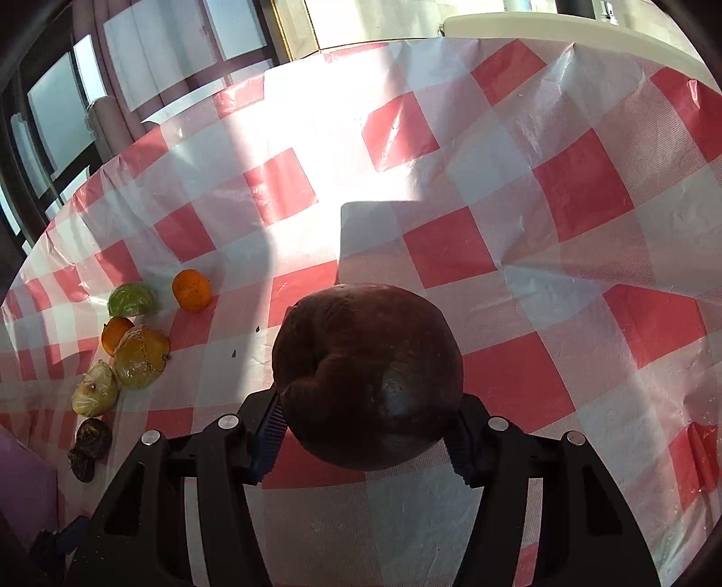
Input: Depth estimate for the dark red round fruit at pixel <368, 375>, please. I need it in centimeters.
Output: Roughly 6.7cm.
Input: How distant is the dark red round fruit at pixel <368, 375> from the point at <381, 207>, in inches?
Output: Just about 7.0in.
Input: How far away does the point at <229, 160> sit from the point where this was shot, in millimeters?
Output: It's roughly 198mm from the lens.
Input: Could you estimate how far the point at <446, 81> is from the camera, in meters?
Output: Around 0.165m.
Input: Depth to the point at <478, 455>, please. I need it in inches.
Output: The camera is 2.5in from the point at <478, 455>.
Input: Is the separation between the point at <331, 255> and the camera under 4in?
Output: no
